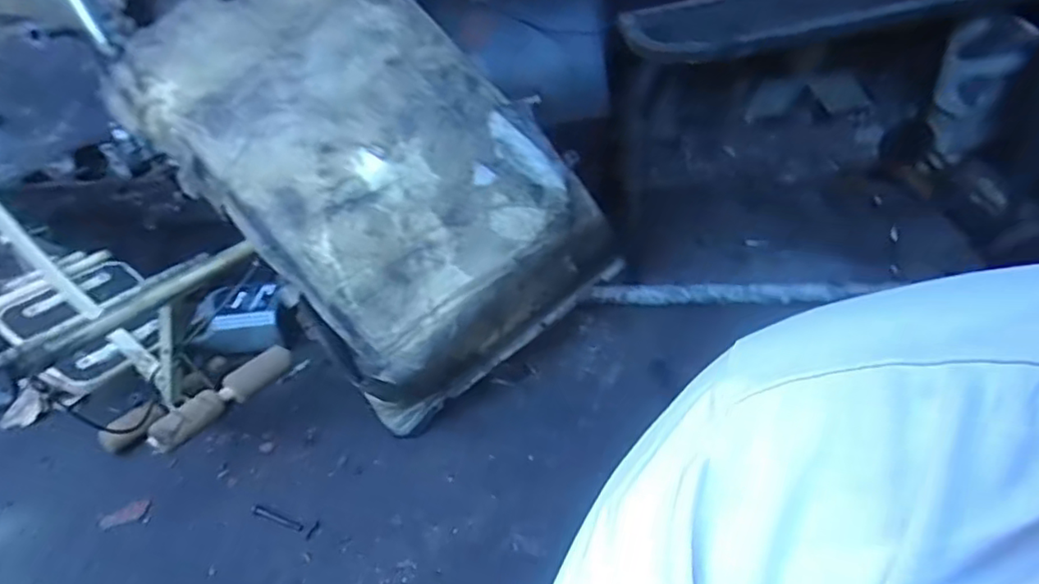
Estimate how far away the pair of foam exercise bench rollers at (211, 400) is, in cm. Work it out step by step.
Opposite edges: (150, 444), (289, 350)
Physical span ≈ 31.7 cm
Span in the image = sqrt((289 - 150)^2 + (444 - 350)^2) = 168 px
Focal length ≈ 620 px
Distance = focal length * physical span / span in the image = 620 * 31.7 / 168 = 117.0 cm
